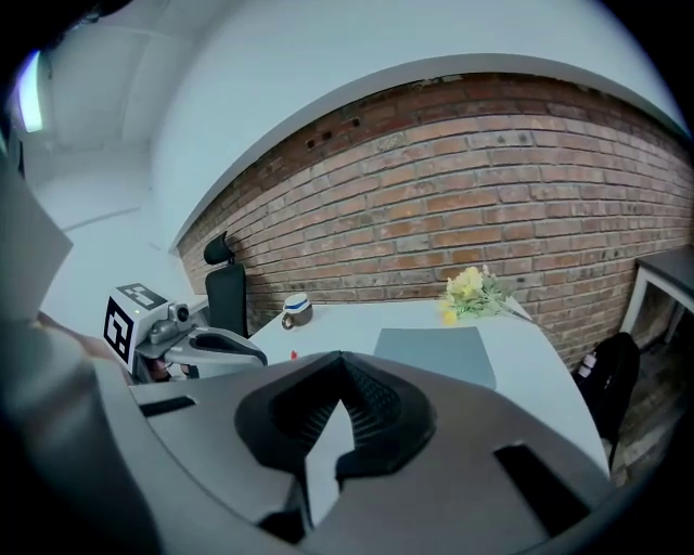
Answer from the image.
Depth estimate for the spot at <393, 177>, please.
48.6 centimeters.
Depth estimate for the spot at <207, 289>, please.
97.1 centimeters.
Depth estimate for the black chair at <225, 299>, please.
85.9 centimeters.
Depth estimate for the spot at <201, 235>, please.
116.0 centimeters.
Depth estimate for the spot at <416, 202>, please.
48.3 centimeters.
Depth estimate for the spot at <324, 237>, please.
66.7 centimeters.
